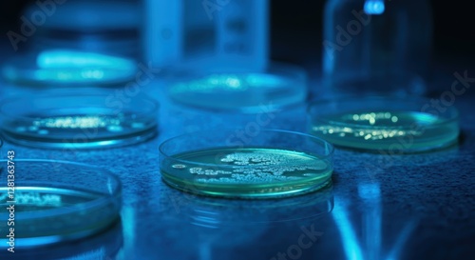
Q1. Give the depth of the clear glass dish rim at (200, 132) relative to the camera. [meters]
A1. 0.682 m

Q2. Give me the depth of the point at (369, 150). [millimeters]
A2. 688 mm

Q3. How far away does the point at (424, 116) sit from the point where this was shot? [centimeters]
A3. 74.7 cm

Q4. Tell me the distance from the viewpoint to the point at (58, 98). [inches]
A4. 30.7 in

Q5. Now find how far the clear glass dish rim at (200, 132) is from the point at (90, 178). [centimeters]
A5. 9.6 cm

